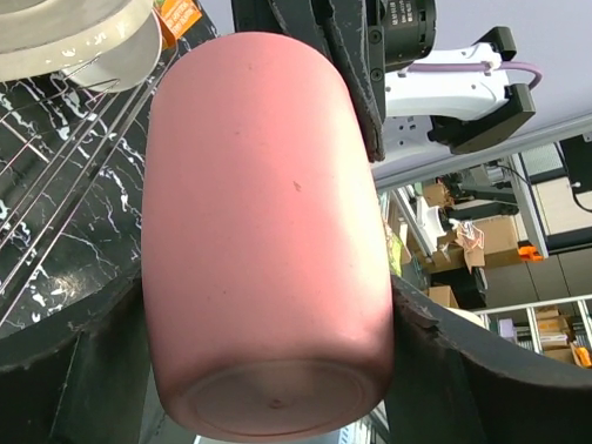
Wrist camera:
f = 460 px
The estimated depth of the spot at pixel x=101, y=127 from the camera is 538 mm.
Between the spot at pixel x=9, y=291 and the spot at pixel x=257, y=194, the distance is 391 mm.
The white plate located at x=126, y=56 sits 481 mm from the camera.
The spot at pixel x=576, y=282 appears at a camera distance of 3883 mm.
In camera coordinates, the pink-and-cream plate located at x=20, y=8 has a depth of 321 mm.
